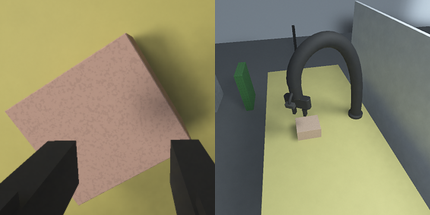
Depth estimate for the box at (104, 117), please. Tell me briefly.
Maybe 17.0cm.
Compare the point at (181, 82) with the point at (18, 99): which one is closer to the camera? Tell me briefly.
It's the point at (181, 82).
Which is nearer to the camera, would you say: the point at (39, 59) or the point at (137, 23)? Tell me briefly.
The point at (137, 23) is nearer the lens.
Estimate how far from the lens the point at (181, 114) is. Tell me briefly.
The depth is 21.8cm.
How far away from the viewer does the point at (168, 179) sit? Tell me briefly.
Its depth is about 25.0cm.
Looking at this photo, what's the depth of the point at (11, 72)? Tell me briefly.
Looks like 24.9cm.
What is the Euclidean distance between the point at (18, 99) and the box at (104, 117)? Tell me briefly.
The distance is about 13.8cm.
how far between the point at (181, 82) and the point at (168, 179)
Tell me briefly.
Just about 13.0cm.
